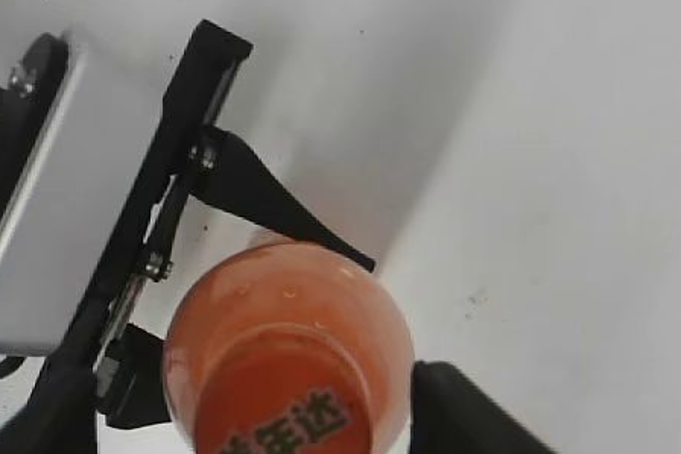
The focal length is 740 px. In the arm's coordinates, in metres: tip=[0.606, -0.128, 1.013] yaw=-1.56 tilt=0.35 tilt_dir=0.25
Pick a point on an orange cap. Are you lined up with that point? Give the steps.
Orange cap: pixel (283, 435)
Spot straight below the gripper: (254, 426)
Error right in the image ≈ 0.004 m
Error up in the image ≈ -0.001 m
Image right, in the arm's axes = (cos(yaw), sin(yaw)) = (cos(-1.56), sin(-1.56)) = (0.011, -1.000)
Image up, in the arm's axes = (-sin(yaw), cos(yaw)) = (1.000, 0.011)
Move = error right × image right + error up × image up = 0.004 × (0.011, -1.000) + (-0.001) × (1.000, 0.011) = (-0.001, -0.004) m
Goal = tip + move = (0.606, -0.128) + (-0.001, -0.004) = (0.605, -0.132) m
Length of the move = √((-0.001)² + (-0.004)²) = 0.004 m
Lined up (within 0.02 m)? 0.004 < 0.02, so yes
